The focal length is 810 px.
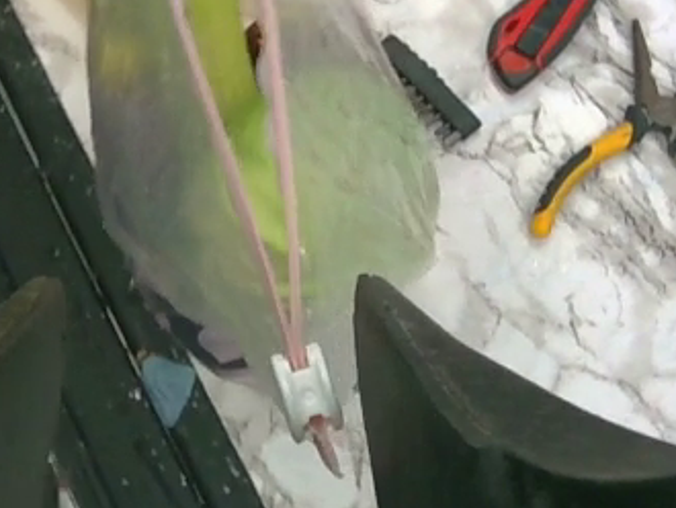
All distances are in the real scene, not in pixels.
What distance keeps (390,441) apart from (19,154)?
0.416 m

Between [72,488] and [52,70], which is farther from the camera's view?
[52,70]

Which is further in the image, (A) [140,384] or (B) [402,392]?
(A) [140,384]

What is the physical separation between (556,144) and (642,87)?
58 millimetres

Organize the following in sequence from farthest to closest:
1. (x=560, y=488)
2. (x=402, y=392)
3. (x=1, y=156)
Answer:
(x=1, y=156), (x=402, y=392), (x=560, y=488)

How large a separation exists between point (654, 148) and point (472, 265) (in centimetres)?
12.4

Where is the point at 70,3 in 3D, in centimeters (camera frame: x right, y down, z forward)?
(-17.2, -16.2, 49.3)

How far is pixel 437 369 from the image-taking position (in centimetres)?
10.1

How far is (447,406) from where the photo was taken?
0.090 metres

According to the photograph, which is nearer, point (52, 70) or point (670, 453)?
point (670, 453)

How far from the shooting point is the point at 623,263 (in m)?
0.459

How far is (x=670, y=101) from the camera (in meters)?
0.467

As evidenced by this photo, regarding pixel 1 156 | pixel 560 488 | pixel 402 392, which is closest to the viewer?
pixel 560 488

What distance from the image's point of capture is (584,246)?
18.14 inches

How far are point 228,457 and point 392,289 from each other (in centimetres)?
32.7

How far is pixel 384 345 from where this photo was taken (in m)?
0.122

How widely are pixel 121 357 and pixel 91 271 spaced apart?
5.4 cm

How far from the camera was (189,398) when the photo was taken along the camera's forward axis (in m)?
0.447

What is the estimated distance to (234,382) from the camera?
44.5 centimetres

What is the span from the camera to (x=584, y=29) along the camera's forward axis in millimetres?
489

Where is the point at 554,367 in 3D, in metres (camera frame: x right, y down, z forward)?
(0.113, 0.059, 0.447)

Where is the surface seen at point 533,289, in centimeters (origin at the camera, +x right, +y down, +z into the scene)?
(10.5, 1.9, 45.6)

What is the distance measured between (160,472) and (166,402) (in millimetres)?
37
